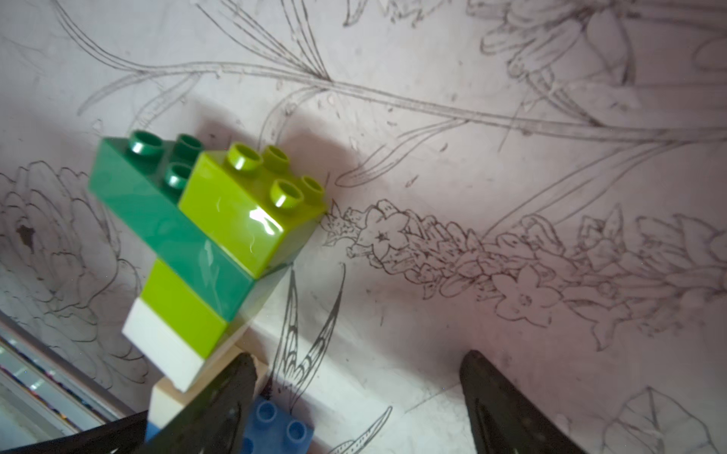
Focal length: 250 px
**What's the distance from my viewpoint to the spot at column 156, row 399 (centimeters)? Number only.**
9.8

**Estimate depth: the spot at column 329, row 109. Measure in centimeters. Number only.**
8.9

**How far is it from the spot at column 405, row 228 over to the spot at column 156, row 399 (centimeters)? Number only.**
11.3

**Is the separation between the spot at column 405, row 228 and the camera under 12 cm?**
Yes

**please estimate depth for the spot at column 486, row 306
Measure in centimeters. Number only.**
9.0

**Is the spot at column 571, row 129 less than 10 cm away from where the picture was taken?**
Yes

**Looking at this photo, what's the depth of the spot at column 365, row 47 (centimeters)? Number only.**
8.2

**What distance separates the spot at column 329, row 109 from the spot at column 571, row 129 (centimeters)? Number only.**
7.4

